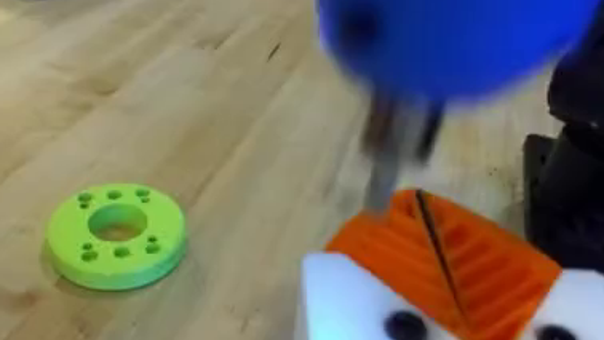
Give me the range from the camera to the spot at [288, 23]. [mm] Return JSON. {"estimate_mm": 743}
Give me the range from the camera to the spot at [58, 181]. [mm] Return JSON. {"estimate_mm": 433}
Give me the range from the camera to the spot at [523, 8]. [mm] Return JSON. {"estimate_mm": 70}
